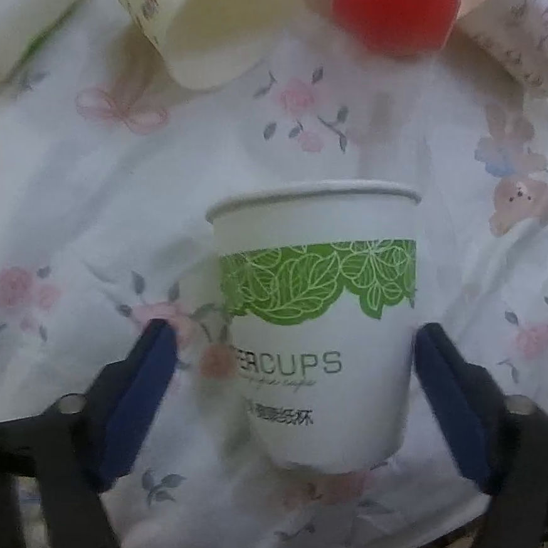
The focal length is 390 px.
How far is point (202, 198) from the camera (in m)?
0.158
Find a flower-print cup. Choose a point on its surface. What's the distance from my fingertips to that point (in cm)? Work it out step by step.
Where the fingertips would meet: pixel (293, 327), depth ≈ 13.1 cm
Flower-print cup: pixel (317, 261), depth ≈ 9.5 cm
Ahead = object depth - fingertip depth = 9.5 - 13.1 = -3.6 cm
Right of the fingertips ≈ 0.6 cm
Down from the fingertips ≈ -2.6 cm
Straight-line distance = √(ahead² + right² + down²) = √((-3.6)² + 0.6² + (-2.6)²) = 4.5 cm
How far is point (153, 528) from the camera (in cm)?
11.4
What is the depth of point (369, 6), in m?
0.165
